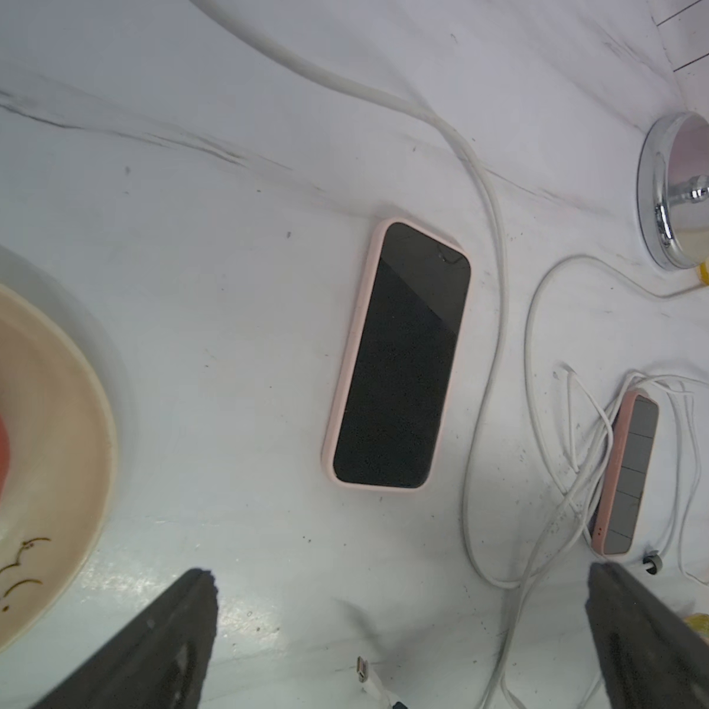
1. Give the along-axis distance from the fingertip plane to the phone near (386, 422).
0.138 metres
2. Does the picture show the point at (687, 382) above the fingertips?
yes
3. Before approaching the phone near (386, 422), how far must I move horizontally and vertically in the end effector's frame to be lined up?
right: 0.002 metres and down: 0.057 metres
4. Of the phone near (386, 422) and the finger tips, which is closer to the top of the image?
the phone near (386, 422)
